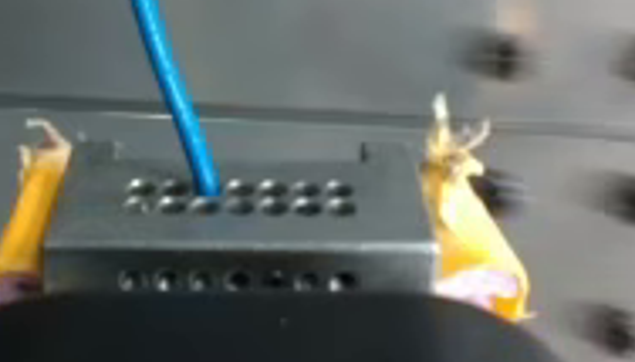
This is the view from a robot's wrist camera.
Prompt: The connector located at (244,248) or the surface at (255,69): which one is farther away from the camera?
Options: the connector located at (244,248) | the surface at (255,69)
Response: the surface at (255,69)

